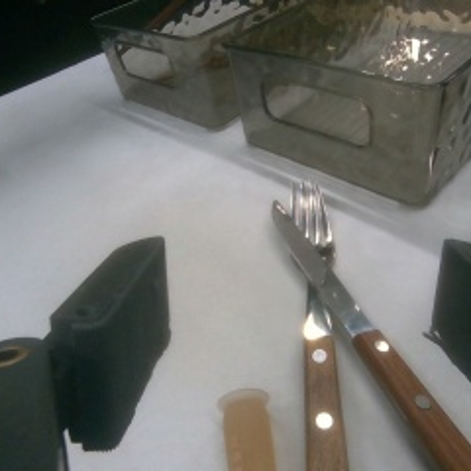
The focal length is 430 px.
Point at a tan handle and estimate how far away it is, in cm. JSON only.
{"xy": [452, 446], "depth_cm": 14.4}
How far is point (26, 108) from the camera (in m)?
0.45
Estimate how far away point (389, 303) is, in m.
0.21
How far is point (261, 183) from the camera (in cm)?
29.3
